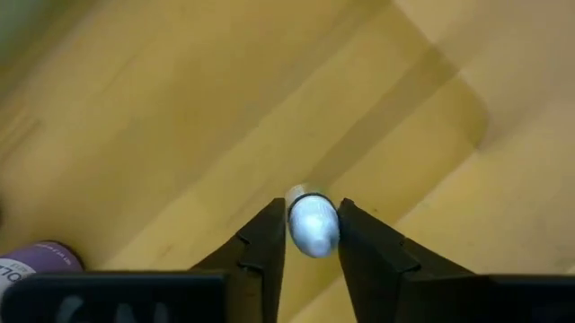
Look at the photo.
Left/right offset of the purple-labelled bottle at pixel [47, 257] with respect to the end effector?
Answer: left: 11.3 cm
